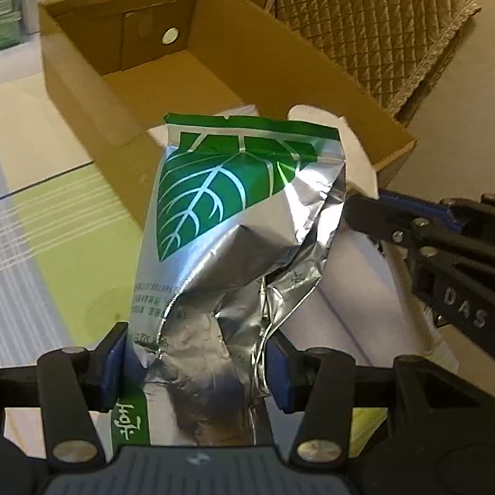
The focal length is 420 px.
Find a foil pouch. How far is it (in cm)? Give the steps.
Location: (244, 211)
Edge pixels: (137, 271), (300, 302)
Span in the image = √((300 - 137)² + (302 - 271)²) = 166 px
Real span ≈ 5.3 cm
Distance from the camera = focal length × real span / span in the image = 420 × 5.3 / 166 = 13.4 cm
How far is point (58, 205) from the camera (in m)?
0.389
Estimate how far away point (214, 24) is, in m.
0.478
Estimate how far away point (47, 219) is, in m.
0.380
